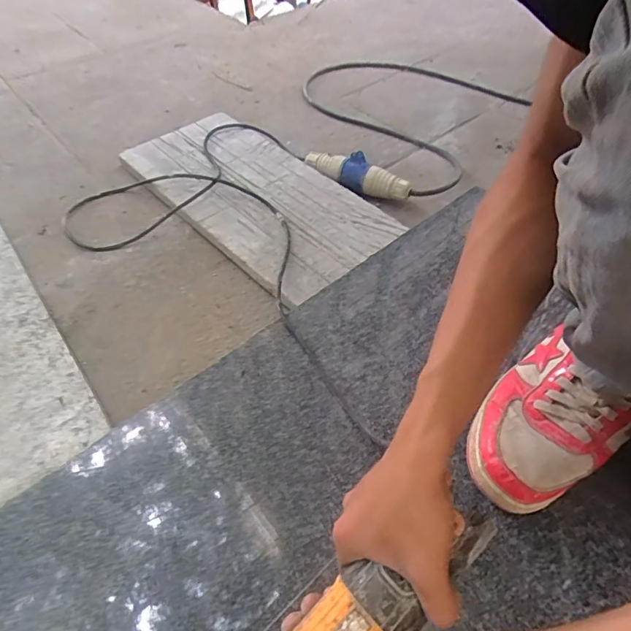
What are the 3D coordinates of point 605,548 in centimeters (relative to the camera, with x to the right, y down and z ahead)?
(25.4, 20.4, 39.1)

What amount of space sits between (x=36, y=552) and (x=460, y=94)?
1.089 meters

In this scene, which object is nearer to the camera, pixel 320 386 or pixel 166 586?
pixel 166 586

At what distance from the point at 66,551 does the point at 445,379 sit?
359 millimetres

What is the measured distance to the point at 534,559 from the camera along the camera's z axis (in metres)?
0.385

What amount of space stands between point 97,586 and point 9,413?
0.230 m

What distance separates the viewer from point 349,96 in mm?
978

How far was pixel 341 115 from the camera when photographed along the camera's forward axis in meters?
0.936

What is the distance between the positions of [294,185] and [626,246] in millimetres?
642

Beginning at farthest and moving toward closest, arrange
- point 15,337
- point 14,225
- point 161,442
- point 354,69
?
point 354,69
point 14,225
point 15,337
point 161,442

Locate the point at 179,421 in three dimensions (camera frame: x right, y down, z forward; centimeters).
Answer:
(-14.1, 11.0, 46.1)

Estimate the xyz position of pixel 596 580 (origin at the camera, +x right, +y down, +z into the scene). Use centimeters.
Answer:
(23.6, 22.3, 37.4)

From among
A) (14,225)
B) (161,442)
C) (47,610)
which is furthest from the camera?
(14,225)

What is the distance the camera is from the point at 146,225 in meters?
0.733

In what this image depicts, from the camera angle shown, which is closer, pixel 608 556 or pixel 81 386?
pixel 608 556

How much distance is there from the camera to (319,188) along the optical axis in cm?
75.0

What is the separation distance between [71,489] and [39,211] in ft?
1.732

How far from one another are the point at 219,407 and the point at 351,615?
248 millimetres

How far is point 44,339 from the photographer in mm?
561

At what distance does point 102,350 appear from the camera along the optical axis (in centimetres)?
57.9

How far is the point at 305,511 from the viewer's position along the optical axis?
1.344 ft

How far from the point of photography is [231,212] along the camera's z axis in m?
0.705

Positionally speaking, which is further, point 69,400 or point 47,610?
point 69,400
